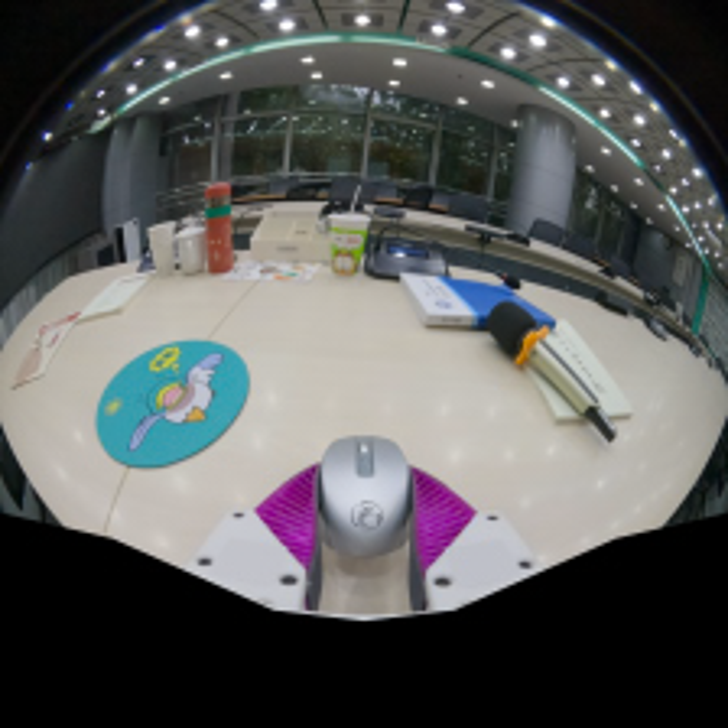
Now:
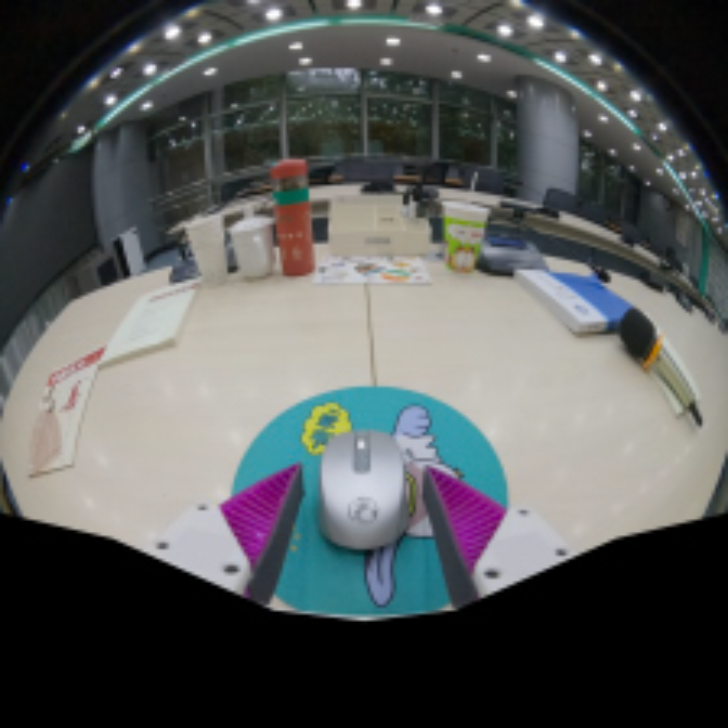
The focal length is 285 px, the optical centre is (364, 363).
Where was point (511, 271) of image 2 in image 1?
[397, 275]
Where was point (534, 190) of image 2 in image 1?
[524, 221]
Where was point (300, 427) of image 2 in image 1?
[153, 357]
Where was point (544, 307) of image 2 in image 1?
[408, 304]
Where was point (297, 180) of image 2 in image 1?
[222, 199]
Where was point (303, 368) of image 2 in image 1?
[176, 329]
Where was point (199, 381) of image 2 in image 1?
[123, 332]
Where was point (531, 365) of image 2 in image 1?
[339, 341]
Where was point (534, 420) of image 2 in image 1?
[302, 377]
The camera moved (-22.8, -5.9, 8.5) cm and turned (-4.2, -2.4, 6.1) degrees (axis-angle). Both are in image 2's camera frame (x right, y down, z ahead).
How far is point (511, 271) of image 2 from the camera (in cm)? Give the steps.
In image 1: (397, 275)
Lens distortion: too large to triangulate
Estimated depth ~ 50.9 cm
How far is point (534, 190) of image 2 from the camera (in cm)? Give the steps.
In image 1: (524, 221)
Lens distortion: too large to triangulate
Estimated depth ~ 280.8 cm
